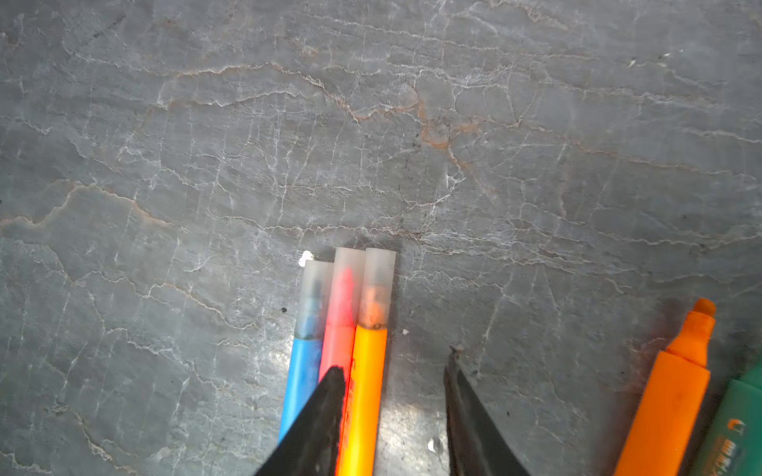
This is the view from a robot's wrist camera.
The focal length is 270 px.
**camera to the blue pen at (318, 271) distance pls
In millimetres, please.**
The camera is 134 millimetres from the blue pen at (318, 271).

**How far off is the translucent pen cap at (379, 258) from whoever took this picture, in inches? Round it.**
The depth is 5 inches.

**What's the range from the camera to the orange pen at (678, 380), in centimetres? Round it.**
11 centimetres or so.

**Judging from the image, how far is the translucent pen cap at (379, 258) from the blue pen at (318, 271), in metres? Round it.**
Looks like 0.03 metres.

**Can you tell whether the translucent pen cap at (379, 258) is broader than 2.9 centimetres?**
Nope

